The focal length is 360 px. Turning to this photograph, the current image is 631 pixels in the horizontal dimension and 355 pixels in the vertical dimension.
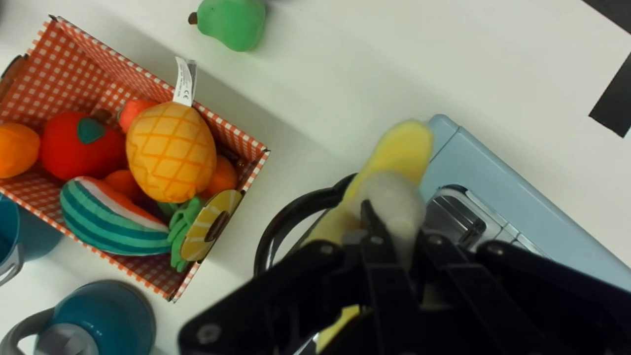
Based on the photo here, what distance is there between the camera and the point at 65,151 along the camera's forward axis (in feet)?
1.227

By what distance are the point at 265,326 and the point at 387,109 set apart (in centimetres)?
38.8

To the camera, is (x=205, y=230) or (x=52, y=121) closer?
(x=205, y=230)

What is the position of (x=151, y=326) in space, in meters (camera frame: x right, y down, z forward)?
(-0.205, 0.183, 0.446)

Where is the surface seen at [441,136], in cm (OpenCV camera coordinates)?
(8.5, -2.8, 24.7)

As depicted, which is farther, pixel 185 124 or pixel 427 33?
pixel 427 33

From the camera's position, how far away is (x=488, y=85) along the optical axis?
1.451 feet

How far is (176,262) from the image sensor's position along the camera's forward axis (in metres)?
0.348

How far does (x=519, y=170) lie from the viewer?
1.448 feet

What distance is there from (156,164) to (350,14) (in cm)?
29.2

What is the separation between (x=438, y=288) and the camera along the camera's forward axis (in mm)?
108

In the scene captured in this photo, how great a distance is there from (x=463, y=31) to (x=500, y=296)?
43.0 centimetres

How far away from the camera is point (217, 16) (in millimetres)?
409

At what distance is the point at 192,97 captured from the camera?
1.136 ft

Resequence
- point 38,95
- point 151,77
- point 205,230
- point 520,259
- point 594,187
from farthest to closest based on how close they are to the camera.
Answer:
point 594,187 > point 38,95 > point 151,77 > point 205,230 > point 520,259

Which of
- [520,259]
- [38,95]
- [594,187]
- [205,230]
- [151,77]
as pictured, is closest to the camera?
[520,259]

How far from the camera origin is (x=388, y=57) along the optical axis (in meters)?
0.445

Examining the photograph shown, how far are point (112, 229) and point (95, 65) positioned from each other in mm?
216

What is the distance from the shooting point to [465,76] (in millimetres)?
443

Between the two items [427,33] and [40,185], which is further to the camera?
[427,33]

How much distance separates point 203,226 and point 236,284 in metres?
0.155

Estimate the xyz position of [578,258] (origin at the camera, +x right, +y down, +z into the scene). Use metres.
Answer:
(0.176, 0.055, 0.244)

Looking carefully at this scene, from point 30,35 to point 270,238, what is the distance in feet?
1.443
